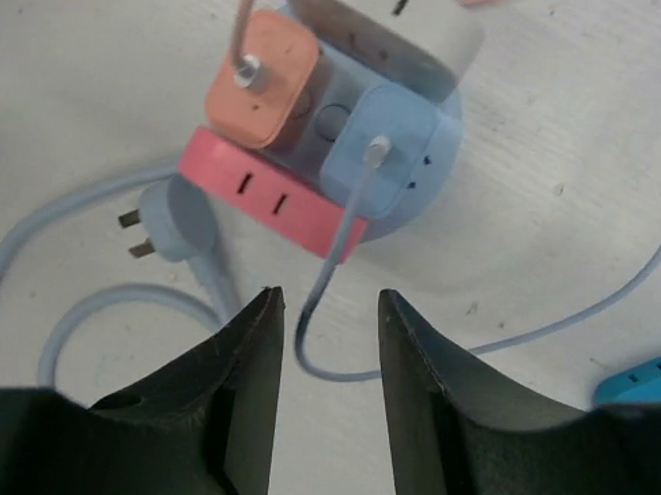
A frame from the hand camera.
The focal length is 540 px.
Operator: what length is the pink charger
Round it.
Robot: 5 cm
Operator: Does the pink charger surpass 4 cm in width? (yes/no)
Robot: no
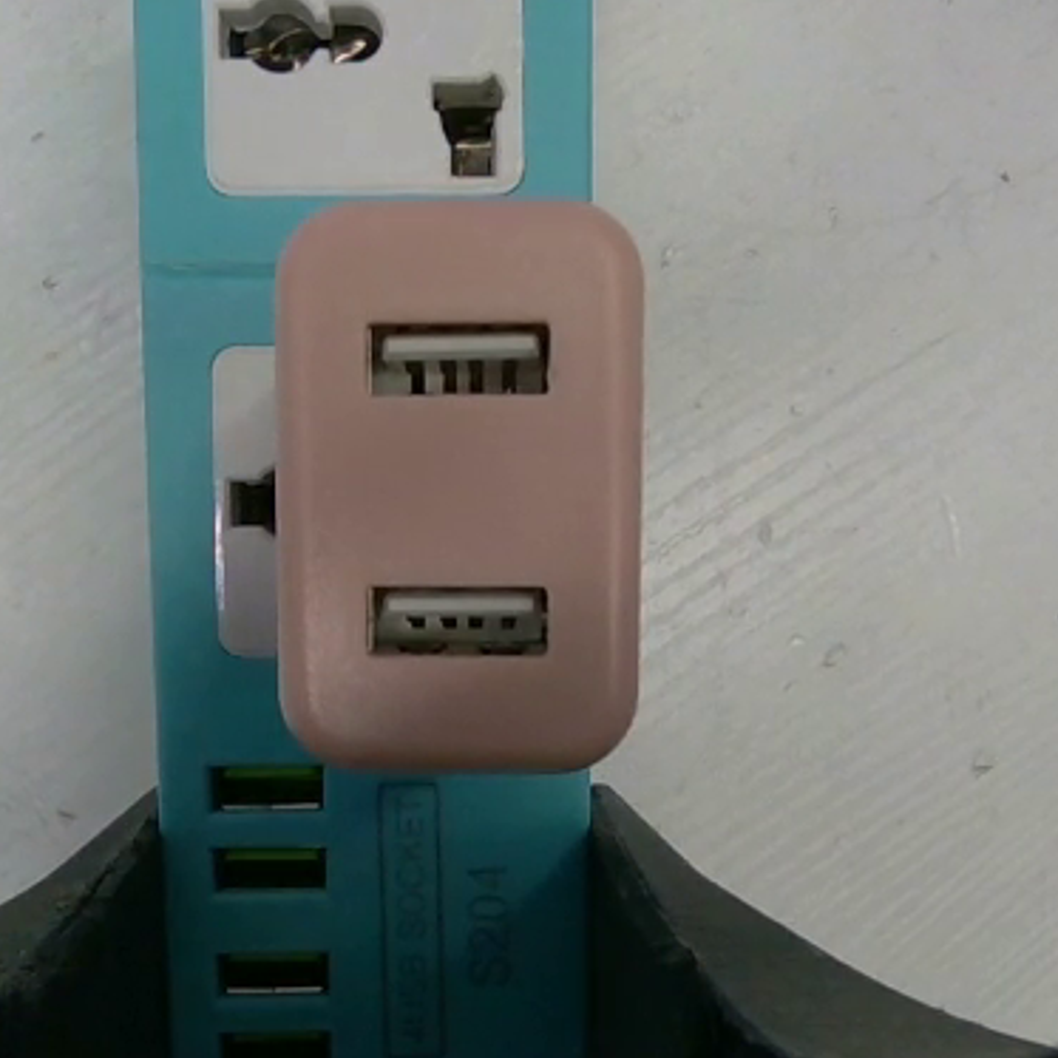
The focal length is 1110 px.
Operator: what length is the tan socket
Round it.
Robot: 4 cm
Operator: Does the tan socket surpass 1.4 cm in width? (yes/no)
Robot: yes
